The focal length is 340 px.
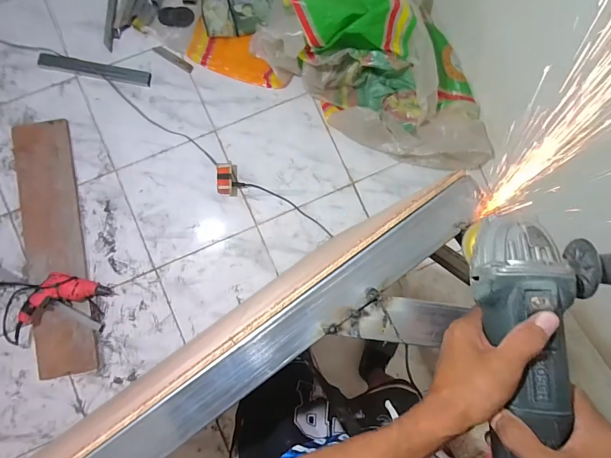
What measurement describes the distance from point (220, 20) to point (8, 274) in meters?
1.150

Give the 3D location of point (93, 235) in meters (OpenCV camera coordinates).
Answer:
(-0.746, 0.025, 1.163)

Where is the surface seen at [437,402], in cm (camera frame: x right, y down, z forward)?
(11.7, 15.6, 31.2)

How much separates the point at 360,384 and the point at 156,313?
2.463 ft

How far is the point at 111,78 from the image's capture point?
120.2 centimetres

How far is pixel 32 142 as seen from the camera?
1.158 m

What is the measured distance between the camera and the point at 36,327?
3.529ft

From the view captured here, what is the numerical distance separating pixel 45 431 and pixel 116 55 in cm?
130.6

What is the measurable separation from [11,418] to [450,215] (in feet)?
4.607

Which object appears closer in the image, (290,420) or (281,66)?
(290,420)

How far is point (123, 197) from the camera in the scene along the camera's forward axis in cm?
120.1

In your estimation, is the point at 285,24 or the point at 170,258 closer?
the point at 285,24

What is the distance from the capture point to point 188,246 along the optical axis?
120.4 cm

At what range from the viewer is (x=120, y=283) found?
3.745 ft

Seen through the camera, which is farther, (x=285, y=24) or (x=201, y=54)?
(x=201, y=54)

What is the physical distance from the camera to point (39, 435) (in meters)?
1.037

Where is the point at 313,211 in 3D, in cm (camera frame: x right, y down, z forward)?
(2.5, -6.3, 125.0)

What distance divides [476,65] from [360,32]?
45.0 centimetres

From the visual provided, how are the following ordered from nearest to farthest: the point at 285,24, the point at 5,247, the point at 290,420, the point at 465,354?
the point at 465,354 → the point at 290,420 → the point at 285,24 → the point at 5,247

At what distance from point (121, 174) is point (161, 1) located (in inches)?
25.91

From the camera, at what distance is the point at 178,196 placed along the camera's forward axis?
1.220 meters

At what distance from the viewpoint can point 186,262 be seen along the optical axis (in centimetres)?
119.8

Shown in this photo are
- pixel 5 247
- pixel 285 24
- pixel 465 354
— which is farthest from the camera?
pixel 5 247
